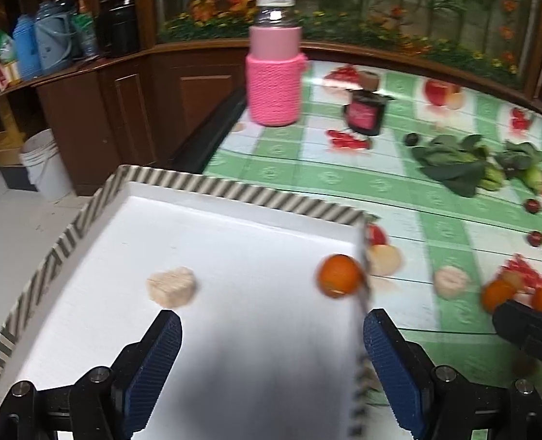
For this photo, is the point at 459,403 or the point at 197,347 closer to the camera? The point at 459,403.
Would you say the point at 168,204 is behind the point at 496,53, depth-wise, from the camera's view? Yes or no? No.
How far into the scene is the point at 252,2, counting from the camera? Roughly 954 millimetres.
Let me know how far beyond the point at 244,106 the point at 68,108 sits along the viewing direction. Roughly 633 millimetres.
